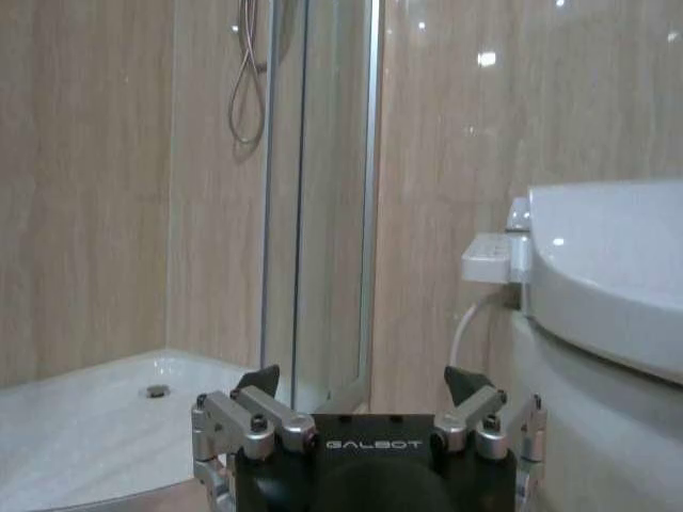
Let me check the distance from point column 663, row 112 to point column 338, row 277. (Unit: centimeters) Close to 87.4 cm.
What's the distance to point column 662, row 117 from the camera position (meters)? I'd say 0.831 m.
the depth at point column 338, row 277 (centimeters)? Roughly 107.8 cm.
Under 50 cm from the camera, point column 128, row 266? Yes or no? no
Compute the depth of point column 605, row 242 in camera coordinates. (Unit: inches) Depth: 16.5 in.
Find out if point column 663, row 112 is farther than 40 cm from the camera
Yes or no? yes
